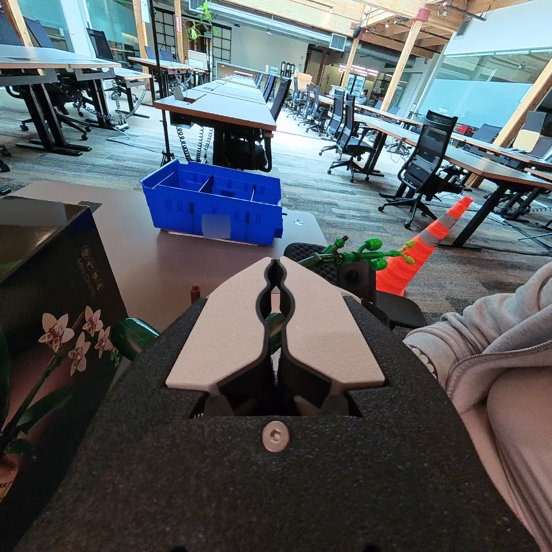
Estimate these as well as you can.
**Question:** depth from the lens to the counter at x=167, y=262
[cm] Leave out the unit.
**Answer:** 45.2

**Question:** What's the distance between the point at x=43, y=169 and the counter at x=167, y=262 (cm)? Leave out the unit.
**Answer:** 266.2

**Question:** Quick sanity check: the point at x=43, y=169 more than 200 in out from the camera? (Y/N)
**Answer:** N.

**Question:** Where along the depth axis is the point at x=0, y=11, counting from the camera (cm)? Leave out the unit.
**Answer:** 230.1

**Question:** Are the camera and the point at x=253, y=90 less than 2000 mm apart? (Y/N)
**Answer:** N.

